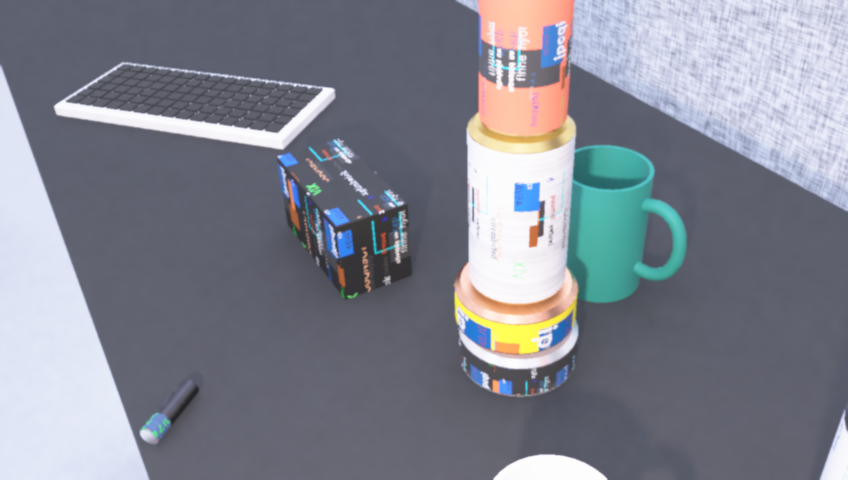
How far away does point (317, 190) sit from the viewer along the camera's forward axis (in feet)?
2.24

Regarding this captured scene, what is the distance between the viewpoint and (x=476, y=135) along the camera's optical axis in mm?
502

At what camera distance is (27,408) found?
1.58 m

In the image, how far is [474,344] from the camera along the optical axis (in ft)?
1.90

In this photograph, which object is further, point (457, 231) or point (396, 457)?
point (457, 231)

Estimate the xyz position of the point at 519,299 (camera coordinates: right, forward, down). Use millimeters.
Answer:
(63, 549, 39)

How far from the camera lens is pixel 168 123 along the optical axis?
3.047 ft

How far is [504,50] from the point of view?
459mm

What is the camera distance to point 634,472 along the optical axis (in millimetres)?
527

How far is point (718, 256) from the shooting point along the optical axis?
708 mm

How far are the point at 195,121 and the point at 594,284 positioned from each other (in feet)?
1.64

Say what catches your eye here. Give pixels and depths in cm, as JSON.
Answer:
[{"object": "keyboard", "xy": [199, 104], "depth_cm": 95.4}, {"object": "battery", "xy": [169, 411], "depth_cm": 56.9}]

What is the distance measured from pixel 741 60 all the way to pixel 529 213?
2.152 feet

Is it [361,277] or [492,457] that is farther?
[361,277]

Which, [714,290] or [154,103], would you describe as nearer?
[714,290]

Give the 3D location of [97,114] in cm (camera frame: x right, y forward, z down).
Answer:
(-37.5, 95.9, -14.4)

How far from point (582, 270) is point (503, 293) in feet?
0.41

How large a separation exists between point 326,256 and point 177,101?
0.39 m
